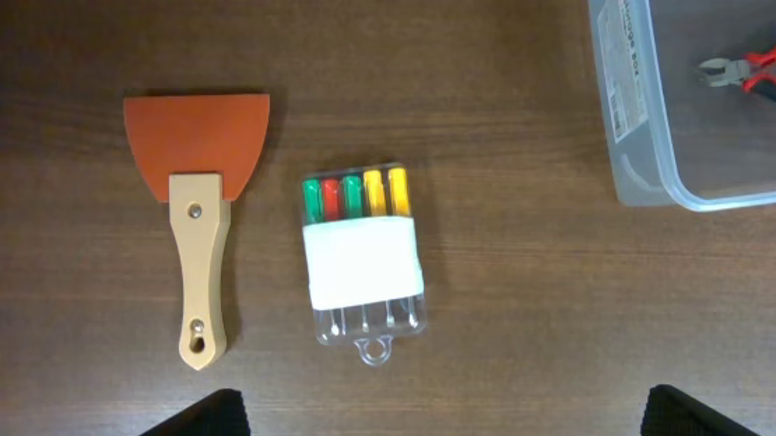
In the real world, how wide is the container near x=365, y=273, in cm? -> That'd be about 6.9 cm.
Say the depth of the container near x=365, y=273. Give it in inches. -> That's 11.1 in.
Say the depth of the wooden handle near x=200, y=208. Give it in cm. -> Looks like 29.8 cm.
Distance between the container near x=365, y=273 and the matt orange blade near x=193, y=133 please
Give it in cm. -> The distance is about 15.0 cm.
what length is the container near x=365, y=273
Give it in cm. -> It's 13.3 cm long.
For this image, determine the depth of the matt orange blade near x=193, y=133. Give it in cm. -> Somewhere near 29.9 cm.
